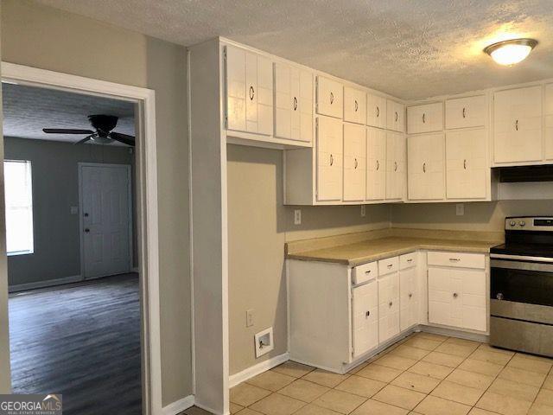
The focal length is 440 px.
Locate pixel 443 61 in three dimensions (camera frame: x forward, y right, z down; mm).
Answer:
(3154, 1194, -1040)

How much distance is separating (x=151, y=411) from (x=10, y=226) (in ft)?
17.3

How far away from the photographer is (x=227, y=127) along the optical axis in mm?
2662

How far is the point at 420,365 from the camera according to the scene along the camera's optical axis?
3.38m

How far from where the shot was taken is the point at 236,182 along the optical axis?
3.09m

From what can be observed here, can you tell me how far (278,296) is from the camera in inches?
135

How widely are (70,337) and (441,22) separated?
164 inches

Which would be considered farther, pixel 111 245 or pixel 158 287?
pixel 111 245

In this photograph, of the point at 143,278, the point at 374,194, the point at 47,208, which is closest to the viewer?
the point at 143,278

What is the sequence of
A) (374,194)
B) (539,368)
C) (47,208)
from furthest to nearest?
(47,208)
(374,194)
(539,368)

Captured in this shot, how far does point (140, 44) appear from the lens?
2.55 meters

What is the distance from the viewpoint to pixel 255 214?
3.24 m

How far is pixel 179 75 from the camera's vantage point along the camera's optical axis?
9.09 feet

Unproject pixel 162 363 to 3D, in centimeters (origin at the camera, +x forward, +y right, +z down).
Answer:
(269, -69, 95)

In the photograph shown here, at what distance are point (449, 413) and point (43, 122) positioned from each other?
207 inches

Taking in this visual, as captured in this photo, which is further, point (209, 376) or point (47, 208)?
point (47, 208)

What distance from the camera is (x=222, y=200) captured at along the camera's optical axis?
2.67m

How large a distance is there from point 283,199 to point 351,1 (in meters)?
1.66

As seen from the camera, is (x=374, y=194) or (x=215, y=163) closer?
(x=215, y=163)

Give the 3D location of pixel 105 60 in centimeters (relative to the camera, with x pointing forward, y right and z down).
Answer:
(240, -93, -80)

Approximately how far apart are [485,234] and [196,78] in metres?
3.15

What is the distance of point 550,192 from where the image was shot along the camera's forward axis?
398 cm

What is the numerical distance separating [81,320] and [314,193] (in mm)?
3245
